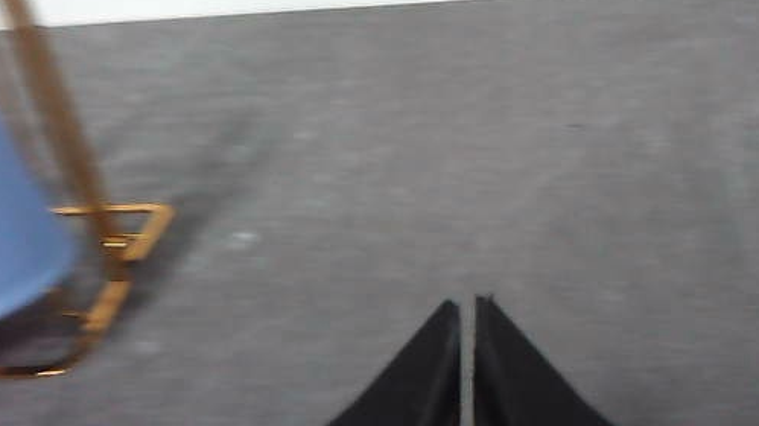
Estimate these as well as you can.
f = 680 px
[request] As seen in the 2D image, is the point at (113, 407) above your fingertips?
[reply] no
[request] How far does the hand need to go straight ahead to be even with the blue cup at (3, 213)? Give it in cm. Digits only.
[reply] 13.7
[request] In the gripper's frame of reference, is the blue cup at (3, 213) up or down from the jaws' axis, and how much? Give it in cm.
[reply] down 4.4
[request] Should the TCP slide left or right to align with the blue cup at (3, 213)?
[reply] left
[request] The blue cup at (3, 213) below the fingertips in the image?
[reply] no
